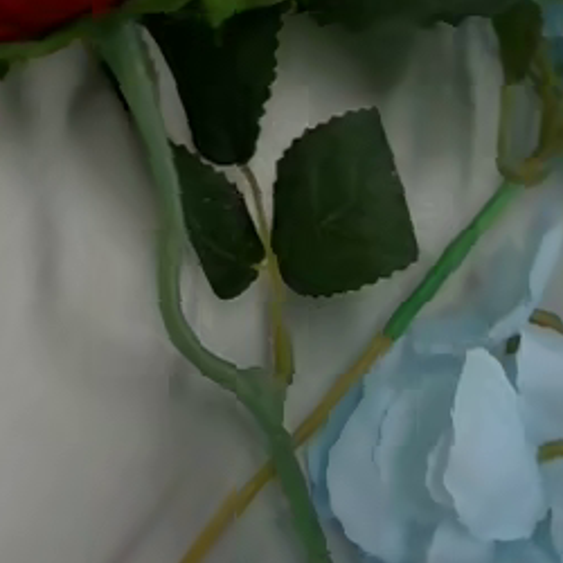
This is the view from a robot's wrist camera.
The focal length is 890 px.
For my lab report, what is the width of the dark leaf at (341, 206)?
[1] 2 in
[2] 4 in
[3] 1 in
[3] 1 in
Depth reading at the dark leaf at (341, 206)?
[1] 3 in
[2] 2 in
[3] 7 in
[4] 5 in
[3] 7 in
